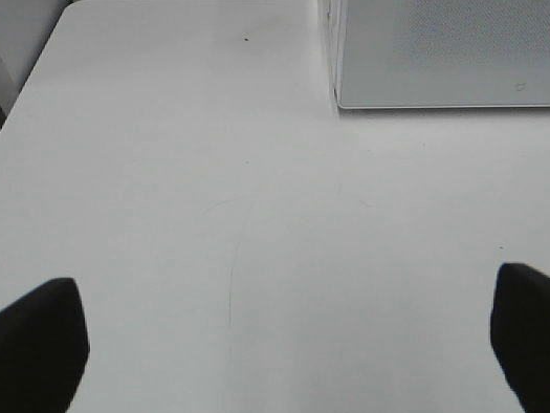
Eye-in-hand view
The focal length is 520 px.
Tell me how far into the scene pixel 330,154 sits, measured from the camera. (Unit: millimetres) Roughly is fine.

about 503 millimetres

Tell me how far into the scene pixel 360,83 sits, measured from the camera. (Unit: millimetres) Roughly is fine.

about 496 millimetres

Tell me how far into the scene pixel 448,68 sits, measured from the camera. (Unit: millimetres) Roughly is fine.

about 483 millimetres

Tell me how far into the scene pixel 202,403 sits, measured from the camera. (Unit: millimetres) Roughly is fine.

about 356 millimetres

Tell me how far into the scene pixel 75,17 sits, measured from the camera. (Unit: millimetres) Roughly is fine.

about 691 millimetres

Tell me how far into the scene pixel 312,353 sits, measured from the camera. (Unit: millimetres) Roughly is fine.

about 374 millimetres

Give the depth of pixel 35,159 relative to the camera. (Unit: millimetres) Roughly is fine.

about 518 millimetres

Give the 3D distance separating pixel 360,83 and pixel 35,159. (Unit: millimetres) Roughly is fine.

about 327 millimetres

